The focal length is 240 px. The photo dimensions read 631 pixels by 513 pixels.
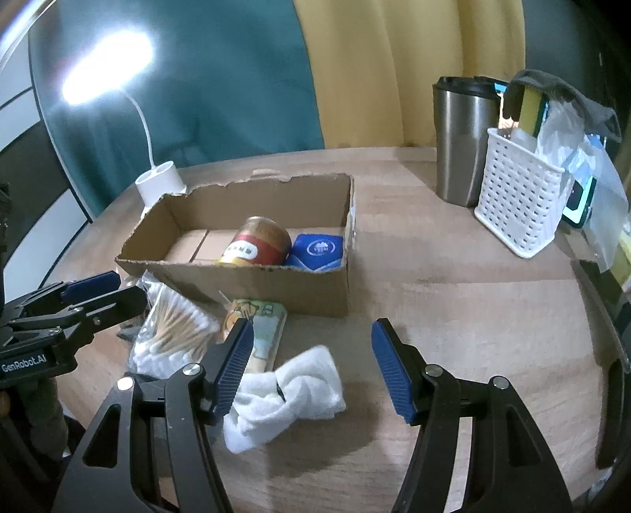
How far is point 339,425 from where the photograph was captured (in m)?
0.141

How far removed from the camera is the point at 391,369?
88 mm

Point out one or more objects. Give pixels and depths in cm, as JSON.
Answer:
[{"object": "packet", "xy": [318, 249], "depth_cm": 22.7}, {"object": "cardboard box", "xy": [252, 284], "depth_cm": 18.2}, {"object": "can", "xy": [256, 243], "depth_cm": 20.2}, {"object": "white cloth", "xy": [292, 395], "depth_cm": 13.4}, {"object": "table", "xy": [454, 324], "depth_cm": 17.5}]

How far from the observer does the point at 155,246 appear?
0.902 feet

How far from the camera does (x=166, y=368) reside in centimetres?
13.1

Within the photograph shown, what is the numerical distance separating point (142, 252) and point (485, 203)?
1.381 feet

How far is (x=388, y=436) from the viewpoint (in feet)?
0.421

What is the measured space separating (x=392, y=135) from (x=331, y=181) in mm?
283

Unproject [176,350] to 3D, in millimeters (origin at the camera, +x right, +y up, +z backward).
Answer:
(-93, -62, -140)

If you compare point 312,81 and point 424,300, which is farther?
point 312,81

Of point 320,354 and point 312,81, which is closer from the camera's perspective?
point 320,354

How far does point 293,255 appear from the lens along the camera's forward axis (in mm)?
226

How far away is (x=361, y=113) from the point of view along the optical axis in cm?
39.5

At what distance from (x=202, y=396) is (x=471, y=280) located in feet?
0.763

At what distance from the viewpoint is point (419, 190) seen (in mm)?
317

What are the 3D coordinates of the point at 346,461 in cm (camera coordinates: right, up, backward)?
(2.3, -13.4, -12.1)

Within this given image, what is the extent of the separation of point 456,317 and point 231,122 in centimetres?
52.9
